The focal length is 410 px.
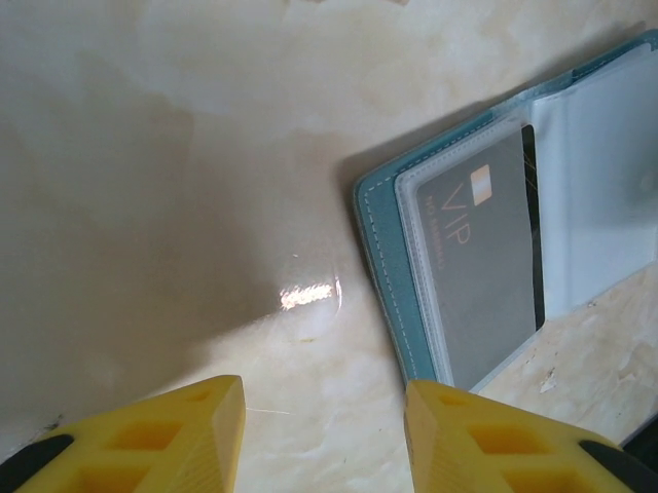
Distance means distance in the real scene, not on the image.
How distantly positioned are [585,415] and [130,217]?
281 millimetres

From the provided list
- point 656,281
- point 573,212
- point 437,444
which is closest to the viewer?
point 437,444

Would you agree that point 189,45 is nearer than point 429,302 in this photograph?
Yes

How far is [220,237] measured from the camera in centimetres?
9.6

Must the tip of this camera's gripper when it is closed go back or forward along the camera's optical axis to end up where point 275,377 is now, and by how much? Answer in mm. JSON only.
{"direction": "forward", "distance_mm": 22}

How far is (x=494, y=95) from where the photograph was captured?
131mm

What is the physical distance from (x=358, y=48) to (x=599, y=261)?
15.0cm

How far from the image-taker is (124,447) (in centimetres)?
6.9

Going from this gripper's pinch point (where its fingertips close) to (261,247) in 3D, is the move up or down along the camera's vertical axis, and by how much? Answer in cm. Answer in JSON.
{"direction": "up", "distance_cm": 3.5}

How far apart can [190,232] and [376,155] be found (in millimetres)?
55

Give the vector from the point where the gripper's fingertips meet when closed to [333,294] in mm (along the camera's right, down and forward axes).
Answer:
(3, -21, 25)

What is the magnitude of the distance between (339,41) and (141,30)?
0.046 m

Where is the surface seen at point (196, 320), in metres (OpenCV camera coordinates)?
(-0.031, 0.017, 0.099)

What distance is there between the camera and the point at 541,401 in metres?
0.209

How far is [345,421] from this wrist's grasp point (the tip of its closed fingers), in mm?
49

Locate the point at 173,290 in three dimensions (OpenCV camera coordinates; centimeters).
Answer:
(-3.5, 0.9, 9.4)

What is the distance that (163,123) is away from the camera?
84 millimetres

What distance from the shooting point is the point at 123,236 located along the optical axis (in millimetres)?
85

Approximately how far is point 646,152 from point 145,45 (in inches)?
7.75

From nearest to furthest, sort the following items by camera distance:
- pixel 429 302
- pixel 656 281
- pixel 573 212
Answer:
pixel 429 302 < pixel 573 212 < pixel 656 281

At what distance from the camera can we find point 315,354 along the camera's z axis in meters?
0.121

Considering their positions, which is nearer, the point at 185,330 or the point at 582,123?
the point at 185,330

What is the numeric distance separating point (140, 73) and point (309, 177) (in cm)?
4.4

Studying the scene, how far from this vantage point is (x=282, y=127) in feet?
0.318

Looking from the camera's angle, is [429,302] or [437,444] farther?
[429,302]

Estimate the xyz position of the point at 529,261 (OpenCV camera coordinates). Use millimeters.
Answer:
(77, 4, 149)

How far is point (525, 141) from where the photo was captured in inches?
5.17
